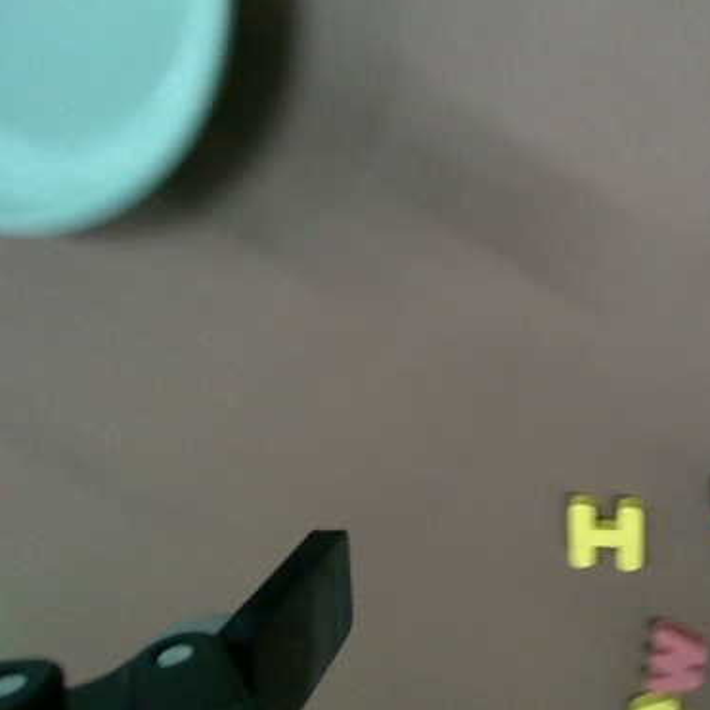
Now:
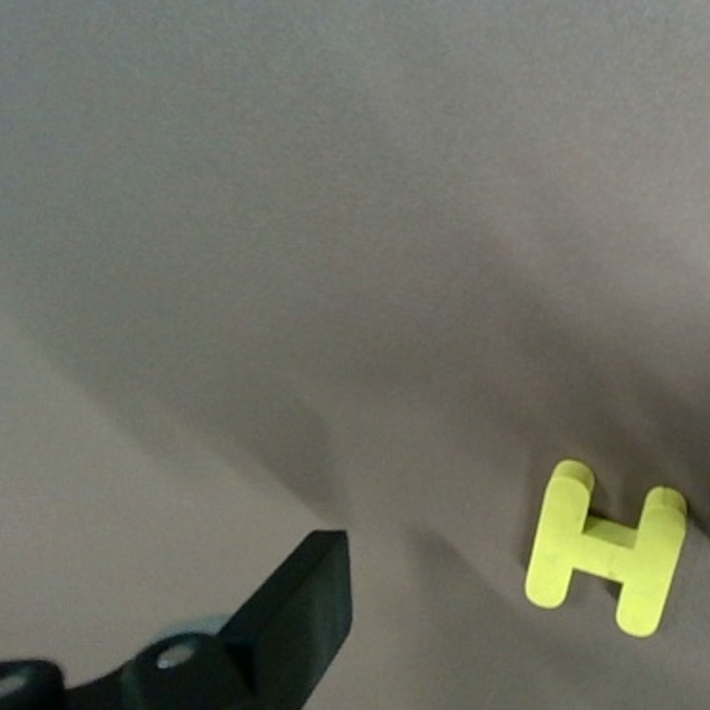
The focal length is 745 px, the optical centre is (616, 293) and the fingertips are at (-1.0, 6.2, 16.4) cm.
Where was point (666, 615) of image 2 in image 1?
[646, 558]
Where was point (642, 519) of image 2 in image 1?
[621, 514]
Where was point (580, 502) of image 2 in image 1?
[588, 514]
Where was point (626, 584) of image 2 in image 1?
[619, 547]
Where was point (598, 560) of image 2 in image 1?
[603, 539]
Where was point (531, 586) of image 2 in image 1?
[570, 559]
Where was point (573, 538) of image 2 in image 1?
[589, 532]
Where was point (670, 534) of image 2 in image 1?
[635, 519]
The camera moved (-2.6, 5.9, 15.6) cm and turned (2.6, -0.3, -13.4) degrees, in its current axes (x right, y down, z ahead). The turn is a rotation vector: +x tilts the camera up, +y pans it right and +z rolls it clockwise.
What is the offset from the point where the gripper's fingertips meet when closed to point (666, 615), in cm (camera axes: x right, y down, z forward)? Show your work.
Same point in image 1: (646, 558)
Lens distortion: small
Corrected for the turn = (646, 558) rotated by (-2.6, 0.3, 13.4) degrees = (583, 597)
Parallax in x = 583 - 666 = -83 px
Pixels from centre = 583 - 616 = -33 px
Depth = (focal length · move right - pixels from centre · move ahead) / parallax = (745 · (-2.6) - (-33) · 15.6) / (-83) = (-1937 - (-514.8)) / (-83) = -1422.2 / (-83) = 17.1 cm
Right of the camera = (x - centre x) · depth / focal length = (666 - 616) · 17.1 / 745 = 1.1 cm
Down from the camera = (y - centre y) · depth / focal length = (615 - 293) · 17.1 / 745 = 7.4 cm
Offset = (right, down, depth) - fingertips = (1.1, 7.4, 17.1) - (-1.0, 6.2, 16.4) = (2.1, 1.2, 0.7) cm
Would closing now pinch that exact spot? maybe
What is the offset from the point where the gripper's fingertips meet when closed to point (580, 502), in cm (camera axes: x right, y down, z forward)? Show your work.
Same point in image 1: (588, 514)
Lens distortion: too large to triangulate
Estimated depth ≈ 15.2 cm
Right of the camera = (x - centre x) · depth / focal length = (580 - 616) · 15.2 / 745 = -0.7 cm
Down from the camera = (y - centre y) · depth / focal length = (502 - 293) · 15.2 / 745 = 4.3 cm
Offset = (right, down, depth) - fingertips = (-0.7, 4.3, 15.2) - (-1.0, 6.2, 16.4) = (0.3, -1.9, -1.2) cm
Would closing now pinch that exact spot? no
